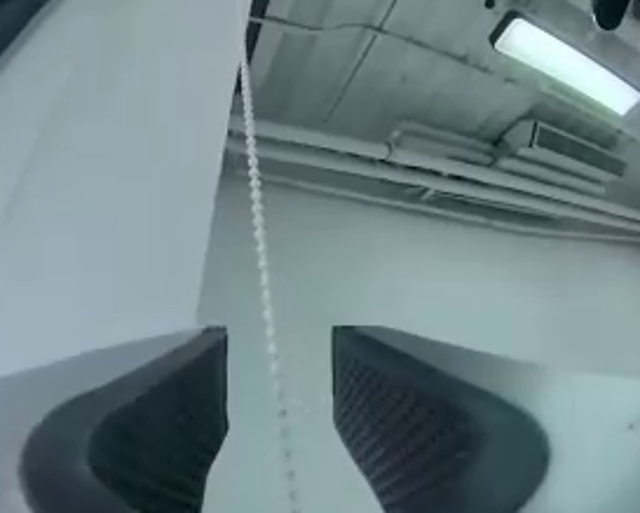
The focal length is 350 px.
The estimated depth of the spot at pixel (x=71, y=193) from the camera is 0.20 m.
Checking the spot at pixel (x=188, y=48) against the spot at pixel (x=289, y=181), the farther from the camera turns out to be the spot at pixel (x=289, y=181).
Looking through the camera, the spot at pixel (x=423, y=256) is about 2.29 m away.
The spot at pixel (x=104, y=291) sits 0.20 m from the camera.
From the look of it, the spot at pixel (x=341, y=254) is 2.08 m from the camera.
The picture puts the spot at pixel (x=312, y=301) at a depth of 1.93 m.
